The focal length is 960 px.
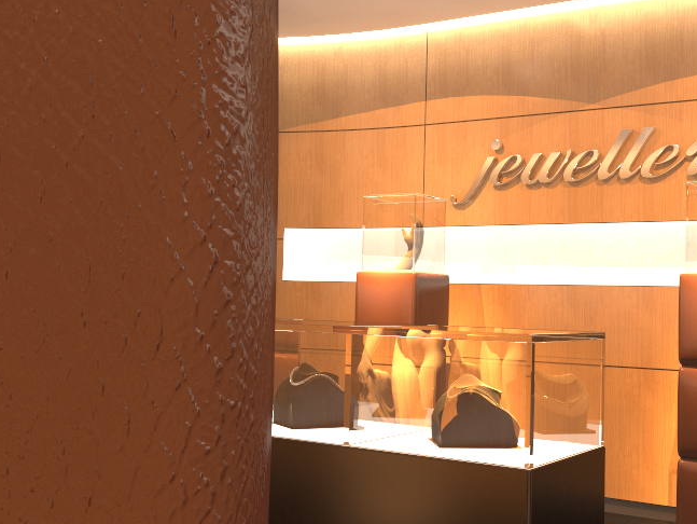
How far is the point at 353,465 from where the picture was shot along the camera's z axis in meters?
2.97

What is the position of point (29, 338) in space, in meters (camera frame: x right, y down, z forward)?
(-0.08, 0.02, 0.25)

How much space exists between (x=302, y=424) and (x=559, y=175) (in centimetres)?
375

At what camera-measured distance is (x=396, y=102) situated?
7.07 m

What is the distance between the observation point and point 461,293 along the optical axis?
6.70 metres

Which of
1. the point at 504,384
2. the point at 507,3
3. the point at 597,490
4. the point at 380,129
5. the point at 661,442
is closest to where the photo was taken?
the point at 504,384

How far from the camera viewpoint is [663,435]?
587 cm

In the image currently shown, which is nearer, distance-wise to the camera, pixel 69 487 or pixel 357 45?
pixel 69 487

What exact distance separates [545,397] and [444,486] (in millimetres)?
394

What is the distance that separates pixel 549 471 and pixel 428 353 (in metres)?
0.49

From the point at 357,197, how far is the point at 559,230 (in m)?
1.62

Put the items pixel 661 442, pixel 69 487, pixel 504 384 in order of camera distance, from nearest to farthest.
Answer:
pixel 69 487 → pixel 504 384 → pixel 661 442

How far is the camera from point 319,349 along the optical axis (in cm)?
307

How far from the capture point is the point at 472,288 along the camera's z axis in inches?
262

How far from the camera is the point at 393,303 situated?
19.8 ft

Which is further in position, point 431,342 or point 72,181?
point 431,342

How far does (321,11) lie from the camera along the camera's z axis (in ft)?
21.8

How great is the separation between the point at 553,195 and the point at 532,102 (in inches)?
25.9

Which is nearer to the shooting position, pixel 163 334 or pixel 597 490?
pixel 163 334

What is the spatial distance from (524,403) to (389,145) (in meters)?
4.60

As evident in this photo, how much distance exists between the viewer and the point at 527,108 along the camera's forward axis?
255 inches

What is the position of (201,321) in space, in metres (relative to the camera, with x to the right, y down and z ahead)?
(-0.04, 0.02, 0.27)

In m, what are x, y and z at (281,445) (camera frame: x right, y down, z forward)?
(-0.22, 0.60, 3.13)
